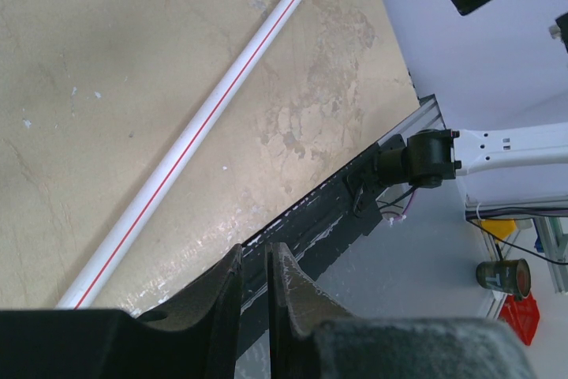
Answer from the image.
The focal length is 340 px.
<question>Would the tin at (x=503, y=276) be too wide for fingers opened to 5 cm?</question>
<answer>yes</answer>
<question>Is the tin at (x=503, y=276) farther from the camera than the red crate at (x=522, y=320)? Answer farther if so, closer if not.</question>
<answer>closer</answer>
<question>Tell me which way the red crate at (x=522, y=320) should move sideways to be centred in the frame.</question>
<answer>left</answer>
